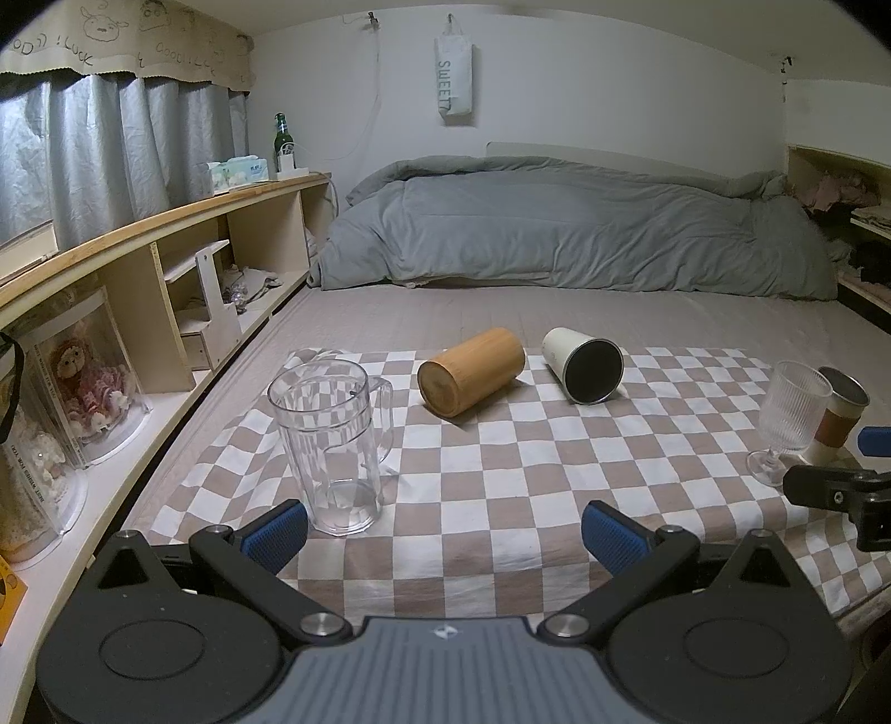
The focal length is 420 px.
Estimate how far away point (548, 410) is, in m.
0.480
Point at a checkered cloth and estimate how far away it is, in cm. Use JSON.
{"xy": [487, 493], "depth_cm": 37.4}
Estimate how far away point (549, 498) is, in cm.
36.4
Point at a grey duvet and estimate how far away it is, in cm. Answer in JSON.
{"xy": [549, 222], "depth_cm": 108.9}
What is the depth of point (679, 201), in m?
1.148
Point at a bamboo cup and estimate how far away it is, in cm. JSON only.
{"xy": [453, 380], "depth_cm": 43.9}
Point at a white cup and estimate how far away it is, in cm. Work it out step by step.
Pixel: (589, 365)
Edge pixels: (571, 399), (589, 335)
Size in pixels = sqrt((589 - 571)**2 + (399 - 335)**2) = 66 px
Real size ~ 7.9 cm
Depth = focal length * real size / size in pixels = 420 * 7.9 / 66 = 50.3 cm
